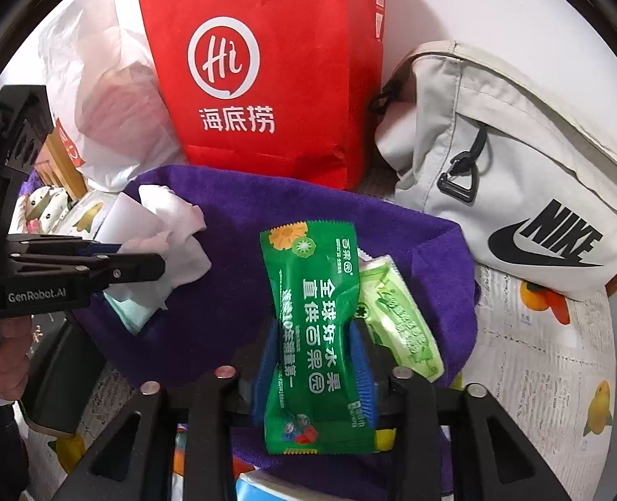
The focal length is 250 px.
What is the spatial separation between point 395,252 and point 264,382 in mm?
159

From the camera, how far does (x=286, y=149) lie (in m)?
0.219

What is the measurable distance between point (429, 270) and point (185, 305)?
0.195 m

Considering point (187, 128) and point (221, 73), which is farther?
point (187, 128)

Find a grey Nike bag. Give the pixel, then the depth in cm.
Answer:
(514, 178), 13.5 cm

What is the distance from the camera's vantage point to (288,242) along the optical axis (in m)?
0.131

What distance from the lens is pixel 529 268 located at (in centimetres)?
16.2

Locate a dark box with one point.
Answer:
(59, 375)

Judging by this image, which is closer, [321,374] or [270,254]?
[321,374]

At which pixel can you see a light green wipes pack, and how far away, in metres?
(395, 318), 0.117 metres

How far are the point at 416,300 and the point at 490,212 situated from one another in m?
0.093

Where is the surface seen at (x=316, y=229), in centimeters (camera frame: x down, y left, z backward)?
(-1.1, -0.4, -13.2)

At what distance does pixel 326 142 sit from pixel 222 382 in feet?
0.629

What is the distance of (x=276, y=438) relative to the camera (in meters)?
0.087

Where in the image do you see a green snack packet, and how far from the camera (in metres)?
(315, 322), 0.114 metres

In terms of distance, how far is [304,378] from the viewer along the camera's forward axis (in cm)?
10.1

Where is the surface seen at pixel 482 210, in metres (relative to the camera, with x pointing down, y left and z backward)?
(-0.033, -0.136, -0.162)

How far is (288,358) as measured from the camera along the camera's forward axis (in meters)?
0.106

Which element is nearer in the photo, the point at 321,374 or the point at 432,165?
the point at 321,374

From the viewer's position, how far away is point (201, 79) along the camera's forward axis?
0.619 feet

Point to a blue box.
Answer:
[268,494]

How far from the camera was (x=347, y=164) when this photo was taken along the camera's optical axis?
0.217 metres
